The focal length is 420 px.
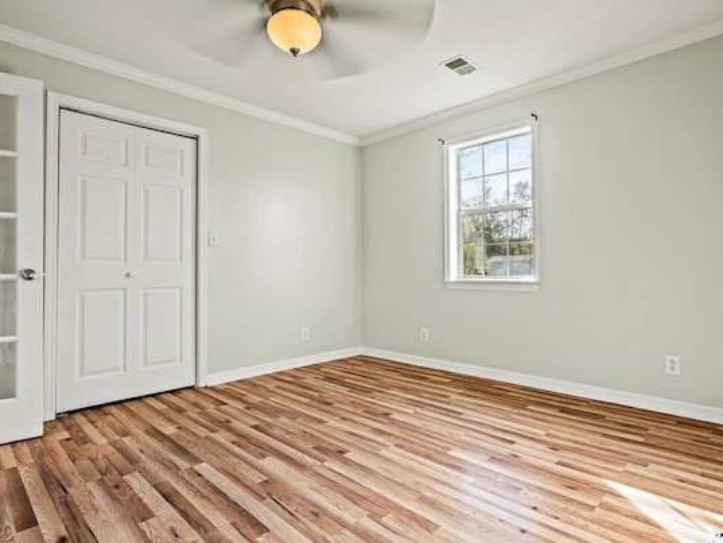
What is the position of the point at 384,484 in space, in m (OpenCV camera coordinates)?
(0.10, 0.95, 1.88)

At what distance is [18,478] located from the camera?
199 cm

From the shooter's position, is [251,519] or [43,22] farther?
[43,22]

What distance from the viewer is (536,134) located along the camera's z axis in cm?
342

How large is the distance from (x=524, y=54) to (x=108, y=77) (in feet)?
9.82

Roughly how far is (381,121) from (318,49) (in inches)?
67.1

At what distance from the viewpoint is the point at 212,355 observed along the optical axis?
11.9 ft

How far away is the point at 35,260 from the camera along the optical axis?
8.48 feet

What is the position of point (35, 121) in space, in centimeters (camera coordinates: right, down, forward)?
(-196, -90, 258)

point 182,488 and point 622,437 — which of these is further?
point 622,437

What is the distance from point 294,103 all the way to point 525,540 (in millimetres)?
3603

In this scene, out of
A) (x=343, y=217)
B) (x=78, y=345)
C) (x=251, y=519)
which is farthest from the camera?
(x=343, y=217)

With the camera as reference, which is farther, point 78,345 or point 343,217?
point 343,217

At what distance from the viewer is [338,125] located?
4.46 m

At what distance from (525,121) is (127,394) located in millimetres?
3798

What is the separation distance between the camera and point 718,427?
2.50 metres

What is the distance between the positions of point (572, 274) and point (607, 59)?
1.56 m

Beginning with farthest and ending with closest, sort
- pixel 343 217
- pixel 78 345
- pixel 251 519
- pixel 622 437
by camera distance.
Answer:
pixel 343 217, pixel 78 345, pixel 622 437, pixel 251 519

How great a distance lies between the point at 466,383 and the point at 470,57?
8.36 ft

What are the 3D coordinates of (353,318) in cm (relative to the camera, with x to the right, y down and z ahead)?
(-9, 54, 484)

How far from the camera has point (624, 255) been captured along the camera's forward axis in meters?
2.97

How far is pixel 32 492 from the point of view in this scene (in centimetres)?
186

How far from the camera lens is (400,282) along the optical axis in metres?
4.49
